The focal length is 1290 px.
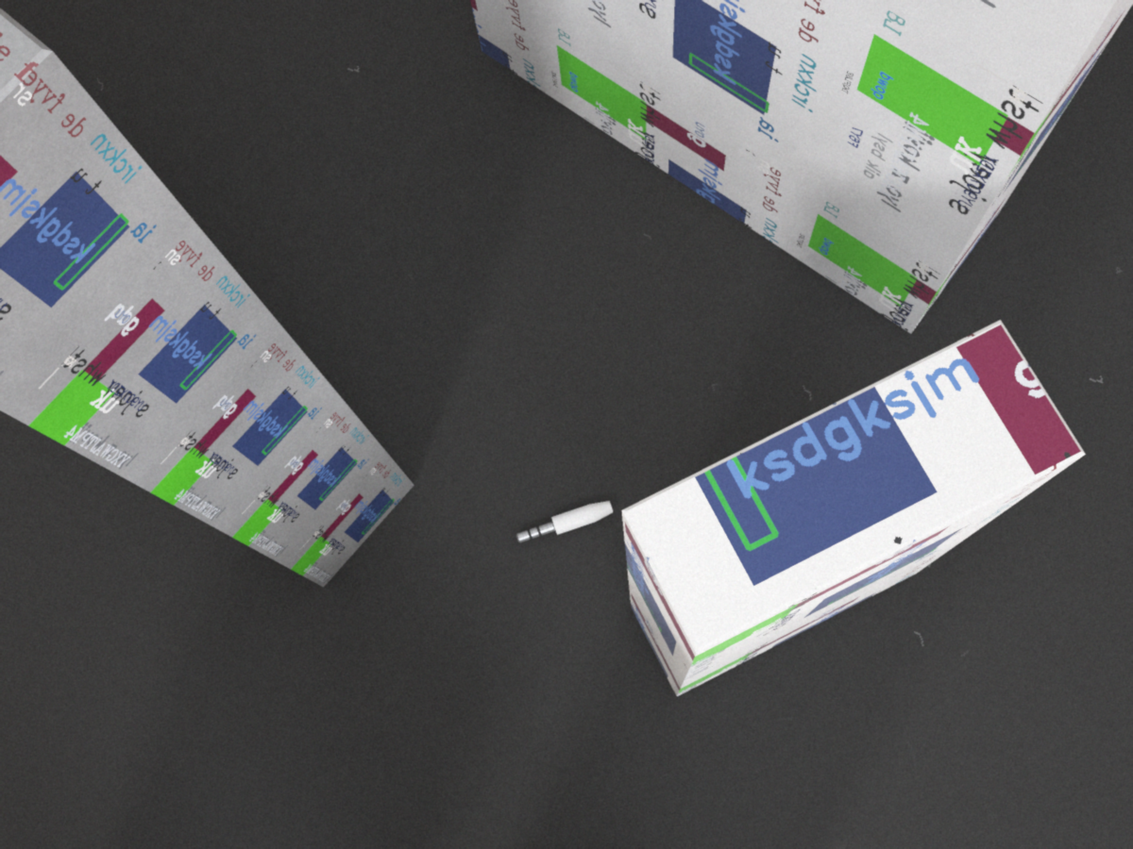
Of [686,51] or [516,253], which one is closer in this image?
[686,51]

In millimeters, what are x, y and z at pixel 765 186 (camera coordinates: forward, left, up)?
(450, -69, 83)

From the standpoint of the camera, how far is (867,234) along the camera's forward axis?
0.43m

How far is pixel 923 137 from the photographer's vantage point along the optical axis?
358 mm

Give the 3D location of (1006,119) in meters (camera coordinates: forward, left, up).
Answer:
(0.326, -0.111, 0.077)

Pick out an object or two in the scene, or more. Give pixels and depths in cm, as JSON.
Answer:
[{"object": "box", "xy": [838, 505], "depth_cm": 27.8}]

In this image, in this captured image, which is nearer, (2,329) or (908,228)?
(2,329)

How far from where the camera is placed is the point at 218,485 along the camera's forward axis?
330 millimetres

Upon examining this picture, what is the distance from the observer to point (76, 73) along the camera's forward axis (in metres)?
0.52

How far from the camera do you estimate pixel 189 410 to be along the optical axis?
290mm

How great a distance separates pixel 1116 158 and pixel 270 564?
0.35m

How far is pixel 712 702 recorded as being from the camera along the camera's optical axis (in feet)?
1.46

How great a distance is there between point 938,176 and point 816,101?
0.138 feet

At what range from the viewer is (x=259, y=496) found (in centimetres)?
35.7

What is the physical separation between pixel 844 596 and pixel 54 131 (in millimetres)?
241

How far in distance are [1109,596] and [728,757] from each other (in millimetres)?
144

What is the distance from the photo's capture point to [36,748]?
455mm

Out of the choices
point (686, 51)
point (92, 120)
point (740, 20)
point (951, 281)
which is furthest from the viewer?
point (951, 281)
